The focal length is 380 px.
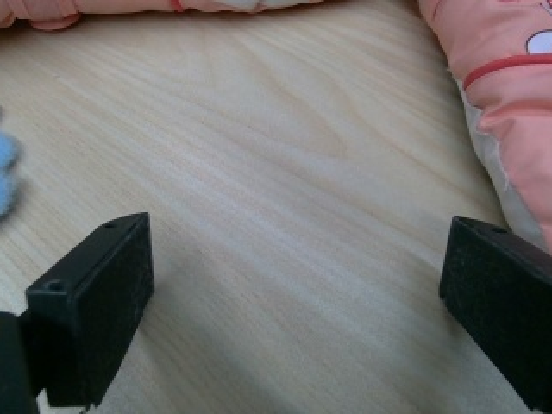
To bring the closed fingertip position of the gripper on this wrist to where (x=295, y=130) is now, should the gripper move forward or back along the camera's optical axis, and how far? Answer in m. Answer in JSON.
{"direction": "forward", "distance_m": 0.019}

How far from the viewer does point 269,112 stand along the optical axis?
0.443 feet

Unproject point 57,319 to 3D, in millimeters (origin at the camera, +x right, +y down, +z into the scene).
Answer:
(-34, 18, 56)

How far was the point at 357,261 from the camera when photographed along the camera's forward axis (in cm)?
10.9

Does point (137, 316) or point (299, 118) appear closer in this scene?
point (137, 316)

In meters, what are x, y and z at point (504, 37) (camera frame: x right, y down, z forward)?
(0.066, -0.049, 0.110)

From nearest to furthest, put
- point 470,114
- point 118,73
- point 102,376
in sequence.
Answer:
point 102,376 → point 470,114 → point 118,73

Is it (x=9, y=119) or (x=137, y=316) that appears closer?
(x=137, y=316)

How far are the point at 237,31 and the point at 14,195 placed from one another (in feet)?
0.343

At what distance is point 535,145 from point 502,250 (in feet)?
0.144

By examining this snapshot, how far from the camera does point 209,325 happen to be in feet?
0.324

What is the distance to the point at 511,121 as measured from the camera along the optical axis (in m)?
0.104

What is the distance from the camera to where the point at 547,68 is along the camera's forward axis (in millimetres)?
103

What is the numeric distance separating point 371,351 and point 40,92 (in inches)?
5.64

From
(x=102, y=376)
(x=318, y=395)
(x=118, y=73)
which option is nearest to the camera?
(x=102, y=376)

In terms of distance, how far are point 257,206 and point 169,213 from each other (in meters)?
0.027

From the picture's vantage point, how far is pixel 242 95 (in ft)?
0.454

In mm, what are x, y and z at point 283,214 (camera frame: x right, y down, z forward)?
(2, 2, 115)

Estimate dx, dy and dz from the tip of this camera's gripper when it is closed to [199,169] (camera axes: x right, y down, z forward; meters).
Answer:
(-0.029, -0.019, 0.009)

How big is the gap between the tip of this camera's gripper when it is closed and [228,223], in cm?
1.8

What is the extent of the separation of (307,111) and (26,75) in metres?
0.109

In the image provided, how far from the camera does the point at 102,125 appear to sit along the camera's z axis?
0.424ft

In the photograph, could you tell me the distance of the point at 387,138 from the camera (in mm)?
131

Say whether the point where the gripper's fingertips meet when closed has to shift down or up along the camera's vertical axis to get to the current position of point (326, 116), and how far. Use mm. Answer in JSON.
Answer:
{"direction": "up", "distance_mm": 39}

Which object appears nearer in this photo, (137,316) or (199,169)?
(137,316)

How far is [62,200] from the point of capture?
0.114 metres

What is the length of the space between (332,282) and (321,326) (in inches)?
0.51
